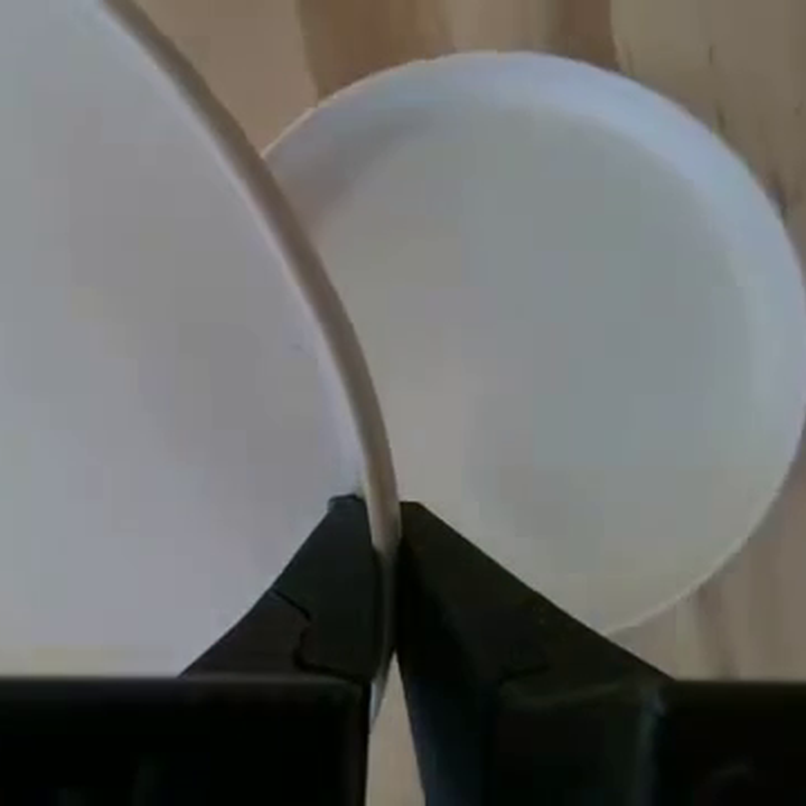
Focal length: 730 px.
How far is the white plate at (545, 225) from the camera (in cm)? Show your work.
True size ≈ 17.2 cm
Edge pixels: (469, 55), (686, 590)
Size in the image = sqrt((686 - 469)^2 + (590 - 55)^2) = 577 px
Distance = focal length * true size / size in the image = 730 * 17.2 / 577 = 21.8 cm
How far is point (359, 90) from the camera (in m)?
0.208
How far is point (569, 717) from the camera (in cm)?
4.7
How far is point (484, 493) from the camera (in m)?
0.248
